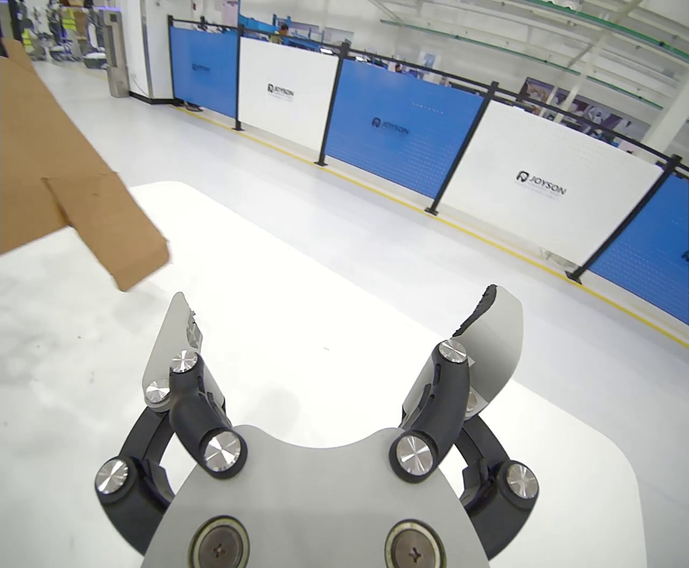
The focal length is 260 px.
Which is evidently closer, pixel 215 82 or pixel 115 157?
pixel 115 157

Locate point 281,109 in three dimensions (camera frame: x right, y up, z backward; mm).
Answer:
(-483, 2033, -2927)

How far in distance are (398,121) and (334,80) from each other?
787 mm

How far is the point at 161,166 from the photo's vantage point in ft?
6.983

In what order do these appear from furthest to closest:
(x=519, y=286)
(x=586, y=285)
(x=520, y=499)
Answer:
(x=586, y=285), (x=519, y=286), (x=520, y=499)

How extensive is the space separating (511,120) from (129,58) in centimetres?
455.9

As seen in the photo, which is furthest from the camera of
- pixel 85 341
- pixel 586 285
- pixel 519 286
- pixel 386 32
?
pixel 386 32

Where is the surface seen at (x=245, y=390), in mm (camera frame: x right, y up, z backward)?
(-86, -118, -287)

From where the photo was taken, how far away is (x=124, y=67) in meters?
3.221

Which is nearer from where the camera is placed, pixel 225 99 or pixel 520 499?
pixel 520 499

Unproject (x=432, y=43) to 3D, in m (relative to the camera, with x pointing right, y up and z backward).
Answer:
(1.554, 3.379, -3.272)

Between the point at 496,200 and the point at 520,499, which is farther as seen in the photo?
the point at 496,200

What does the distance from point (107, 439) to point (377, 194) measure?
265.9 cm

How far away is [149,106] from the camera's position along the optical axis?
3418 millimetres

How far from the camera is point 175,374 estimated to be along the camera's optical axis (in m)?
0.085

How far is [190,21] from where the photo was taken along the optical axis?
9.432ft

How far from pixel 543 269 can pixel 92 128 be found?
461.9cm

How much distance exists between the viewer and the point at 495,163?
6.933 ft

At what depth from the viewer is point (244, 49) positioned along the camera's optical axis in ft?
9.018

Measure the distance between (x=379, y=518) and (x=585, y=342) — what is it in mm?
2288

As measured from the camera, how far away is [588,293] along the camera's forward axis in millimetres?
2005

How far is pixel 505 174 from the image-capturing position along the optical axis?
2.110 m

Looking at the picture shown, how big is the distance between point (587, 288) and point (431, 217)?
151.4 cm
